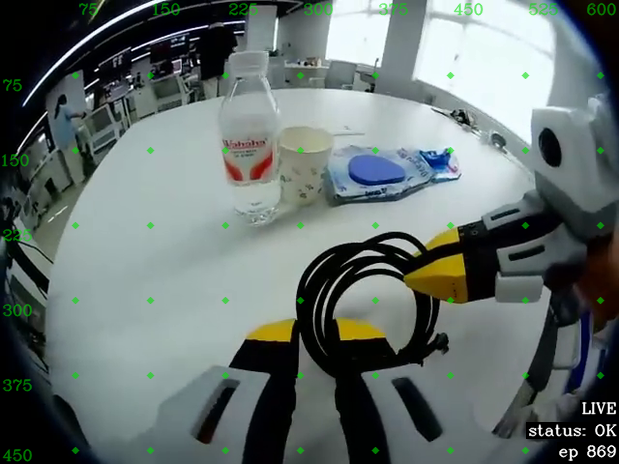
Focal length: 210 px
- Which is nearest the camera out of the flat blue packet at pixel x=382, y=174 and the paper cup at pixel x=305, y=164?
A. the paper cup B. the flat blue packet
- A.
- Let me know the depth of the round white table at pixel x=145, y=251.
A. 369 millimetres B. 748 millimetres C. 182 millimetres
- C.
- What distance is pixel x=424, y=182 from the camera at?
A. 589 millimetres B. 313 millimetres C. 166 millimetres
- B.
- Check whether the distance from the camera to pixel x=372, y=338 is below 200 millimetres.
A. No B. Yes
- B.
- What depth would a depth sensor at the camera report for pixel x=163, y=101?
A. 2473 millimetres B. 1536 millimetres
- B.
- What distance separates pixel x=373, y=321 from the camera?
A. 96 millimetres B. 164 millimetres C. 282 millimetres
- B.
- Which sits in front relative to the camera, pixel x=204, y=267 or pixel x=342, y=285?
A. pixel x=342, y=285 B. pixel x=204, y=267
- A.
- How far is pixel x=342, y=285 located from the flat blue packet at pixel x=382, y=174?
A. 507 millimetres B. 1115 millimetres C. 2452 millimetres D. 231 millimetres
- D.
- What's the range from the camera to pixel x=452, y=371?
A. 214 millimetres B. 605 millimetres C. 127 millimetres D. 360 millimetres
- C.
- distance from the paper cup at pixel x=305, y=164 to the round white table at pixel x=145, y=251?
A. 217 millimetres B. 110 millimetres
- A.
